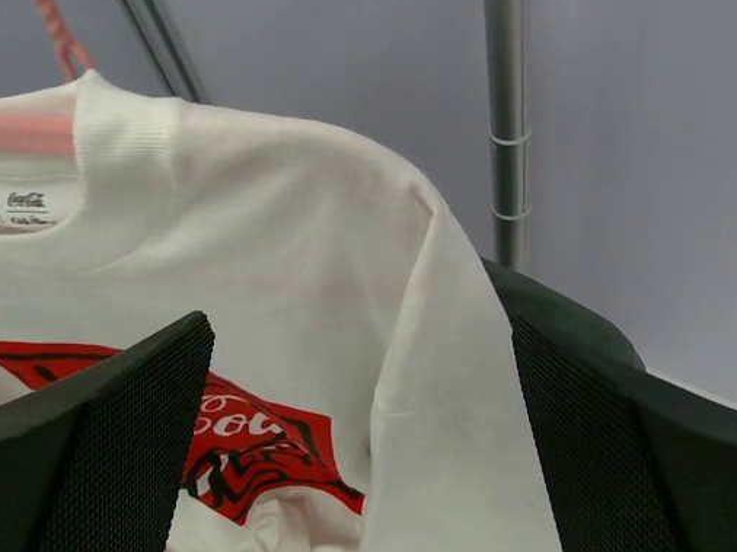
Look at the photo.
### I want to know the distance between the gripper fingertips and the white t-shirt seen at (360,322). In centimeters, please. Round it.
4

